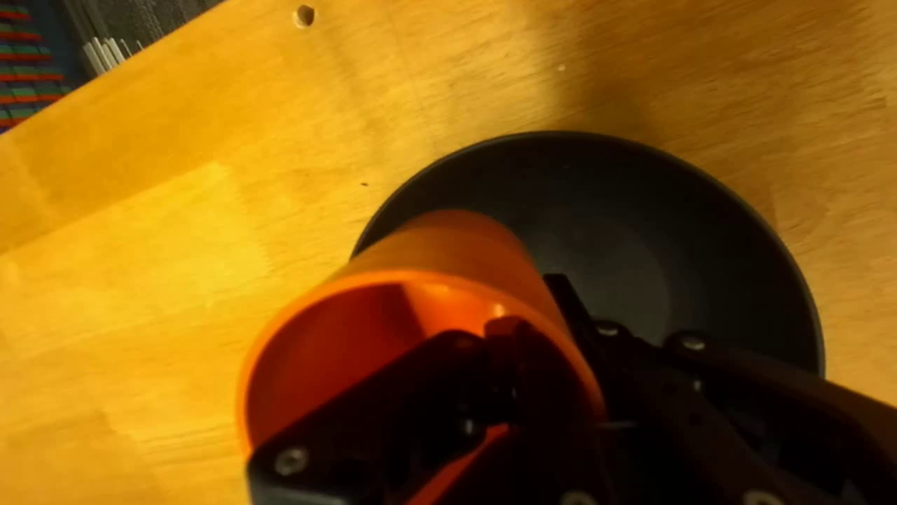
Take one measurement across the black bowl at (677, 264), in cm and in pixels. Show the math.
Actual span ≈ 13.6 cm
Edges: (416, 175), (808, 291)
Span in pixels = √((808 - 416)² + (291 - 175)²) = 409 px
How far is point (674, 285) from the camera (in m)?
0.23
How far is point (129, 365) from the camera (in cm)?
37.7
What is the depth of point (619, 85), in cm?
22.1
